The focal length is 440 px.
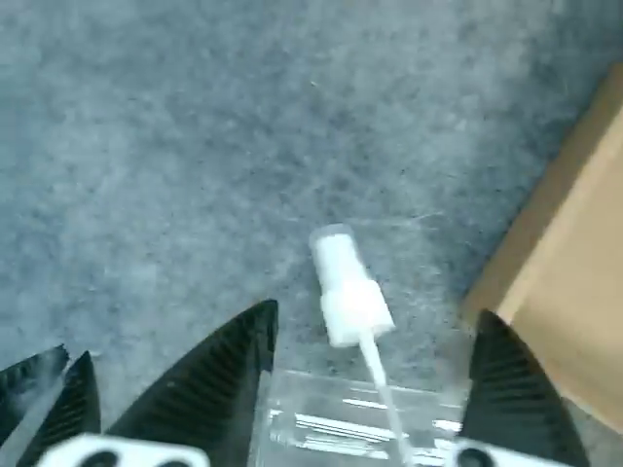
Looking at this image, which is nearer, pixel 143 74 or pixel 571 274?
pixel 571 274

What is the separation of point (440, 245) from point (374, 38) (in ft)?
0.281

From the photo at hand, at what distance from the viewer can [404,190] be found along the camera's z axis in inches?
6.86

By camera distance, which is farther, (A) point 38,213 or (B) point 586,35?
(A) point 38,213

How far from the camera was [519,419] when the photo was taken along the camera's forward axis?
8.4 centimetres

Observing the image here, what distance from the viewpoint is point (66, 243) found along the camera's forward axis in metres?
0.196

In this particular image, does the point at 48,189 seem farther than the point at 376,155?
Yes

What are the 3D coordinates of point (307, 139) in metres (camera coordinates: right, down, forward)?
(-0.006, -0.039, 0.179)

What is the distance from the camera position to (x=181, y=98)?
0.608 feet

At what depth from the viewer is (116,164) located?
19.1cm

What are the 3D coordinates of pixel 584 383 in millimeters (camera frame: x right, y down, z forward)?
(97, 56, 163)

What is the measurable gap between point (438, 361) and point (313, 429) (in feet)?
0.195

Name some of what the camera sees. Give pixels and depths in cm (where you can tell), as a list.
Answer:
- clear bottle [341,423]
- cardboard box [574,282]: 16.6 cm

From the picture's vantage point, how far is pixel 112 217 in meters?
0.192

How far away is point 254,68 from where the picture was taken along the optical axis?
18.0 cm

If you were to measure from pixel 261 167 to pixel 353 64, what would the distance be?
55 millimetres

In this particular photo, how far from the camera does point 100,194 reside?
0.632 ft

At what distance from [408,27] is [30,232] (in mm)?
185
